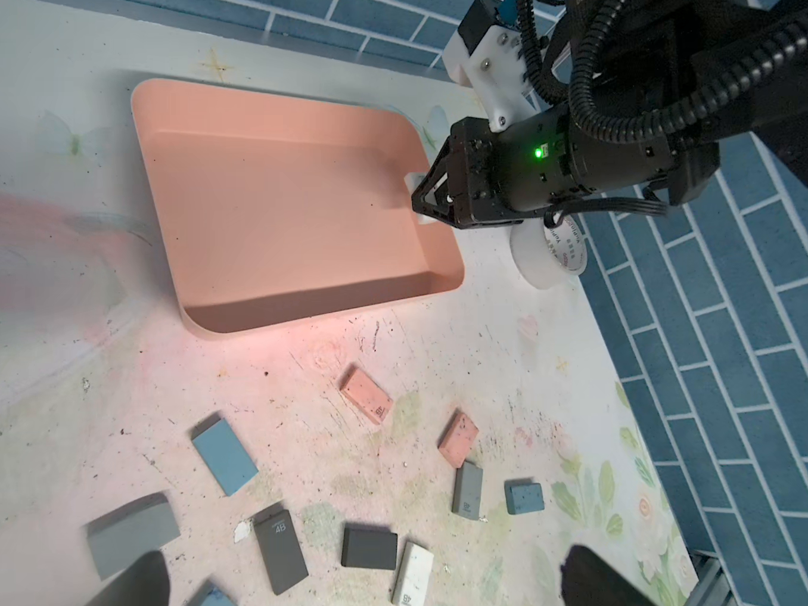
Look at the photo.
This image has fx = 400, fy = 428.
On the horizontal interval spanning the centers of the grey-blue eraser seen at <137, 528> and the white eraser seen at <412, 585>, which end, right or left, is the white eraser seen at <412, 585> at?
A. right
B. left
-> A.
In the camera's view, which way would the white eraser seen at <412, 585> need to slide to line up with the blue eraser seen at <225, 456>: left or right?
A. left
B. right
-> A.
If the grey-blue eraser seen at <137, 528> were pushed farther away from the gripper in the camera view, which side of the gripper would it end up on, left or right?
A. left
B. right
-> A.
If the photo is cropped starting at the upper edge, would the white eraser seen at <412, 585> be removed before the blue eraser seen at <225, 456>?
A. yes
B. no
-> B.
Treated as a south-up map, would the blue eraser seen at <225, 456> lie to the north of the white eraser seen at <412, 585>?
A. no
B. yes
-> A.
